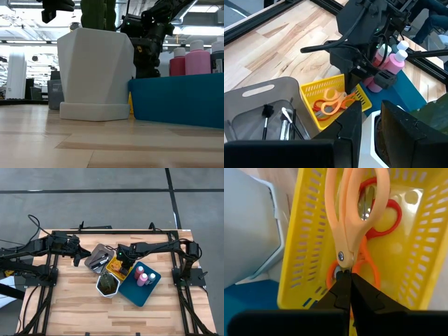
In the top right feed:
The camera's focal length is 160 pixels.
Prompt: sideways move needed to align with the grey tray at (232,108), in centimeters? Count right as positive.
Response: -24.9

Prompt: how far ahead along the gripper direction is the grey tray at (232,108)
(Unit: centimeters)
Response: 16.8

